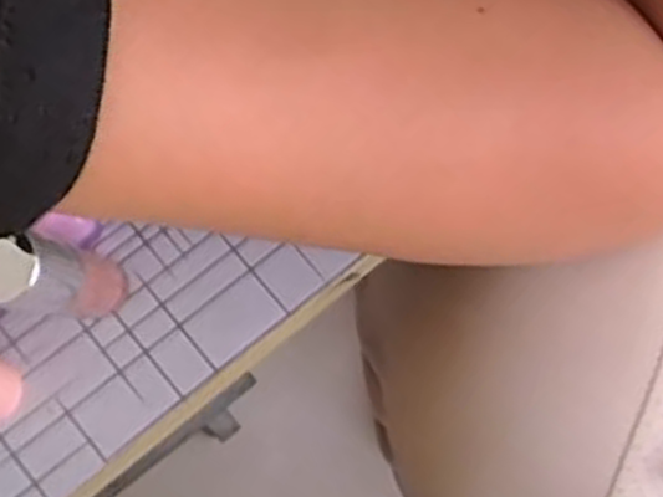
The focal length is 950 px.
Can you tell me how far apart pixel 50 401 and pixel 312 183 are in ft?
0.374

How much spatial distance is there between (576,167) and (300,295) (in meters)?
0.092

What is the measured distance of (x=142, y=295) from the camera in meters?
0.293

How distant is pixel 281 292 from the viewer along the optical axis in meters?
0.287

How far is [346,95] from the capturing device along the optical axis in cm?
21.9

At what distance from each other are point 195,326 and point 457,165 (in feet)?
0.327

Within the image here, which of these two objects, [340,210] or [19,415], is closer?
[340,210]

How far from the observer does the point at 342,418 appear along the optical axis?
0.832 meters

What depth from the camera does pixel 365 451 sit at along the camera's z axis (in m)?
0.808

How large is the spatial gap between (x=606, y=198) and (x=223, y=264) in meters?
0.115

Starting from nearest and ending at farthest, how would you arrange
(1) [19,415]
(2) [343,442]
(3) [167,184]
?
(3) [167,184], (1) [19,415], (2) [343,442]

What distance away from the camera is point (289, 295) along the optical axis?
0.941 ft

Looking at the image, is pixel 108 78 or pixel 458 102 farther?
pixel 458 102

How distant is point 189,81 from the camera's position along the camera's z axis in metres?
0.206

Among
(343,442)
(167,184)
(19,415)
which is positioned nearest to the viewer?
(167,184)

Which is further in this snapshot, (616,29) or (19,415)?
(19,415)

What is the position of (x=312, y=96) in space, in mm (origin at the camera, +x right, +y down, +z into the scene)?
(-4, -34, 216)

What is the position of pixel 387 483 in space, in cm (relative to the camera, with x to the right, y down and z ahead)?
(4.7, 19.3, 77.9)

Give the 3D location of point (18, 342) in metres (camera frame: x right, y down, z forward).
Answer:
(-0.090, 0.028, 0.292)

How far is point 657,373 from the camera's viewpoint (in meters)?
0.299

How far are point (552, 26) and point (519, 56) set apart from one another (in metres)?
0.014

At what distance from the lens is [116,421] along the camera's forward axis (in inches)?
11.11

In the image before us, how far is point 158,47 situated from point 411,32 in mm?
60
